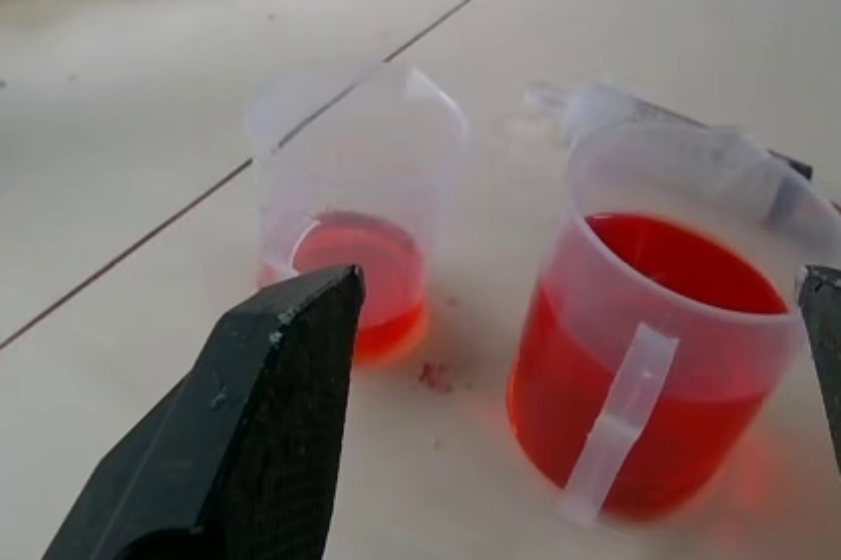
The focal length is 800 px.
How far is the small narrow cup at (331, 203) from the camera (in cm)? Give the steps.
Real size ~ 6.8 cm
Edges: (257, 186), (445, 230)
Apparent size = sqrt((445 - 257)**2 + (230 - 186)**2) = 193 px
Depth = focal length * real size / apparent size = 800 * 6.8 / 193 = 28.2 cm
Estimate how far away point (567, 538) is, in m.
0.266
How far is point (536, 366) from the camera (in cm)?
26.8
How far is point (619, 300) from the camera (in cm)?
22.3
